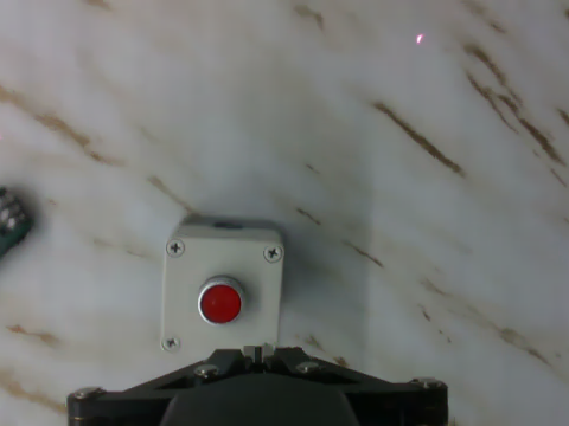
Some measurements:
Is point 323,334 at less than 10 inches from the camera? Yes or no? no
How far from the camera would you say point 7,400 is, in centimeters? about 39.9 centimeters
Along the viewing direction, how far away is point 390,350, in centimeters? about 40.0 centimeters
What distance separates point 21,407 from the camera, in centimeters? about 40.0 centimeters
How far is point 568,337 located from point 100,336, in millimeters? about 343 millimeters
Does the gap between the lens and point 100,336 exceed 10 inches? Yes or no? yes
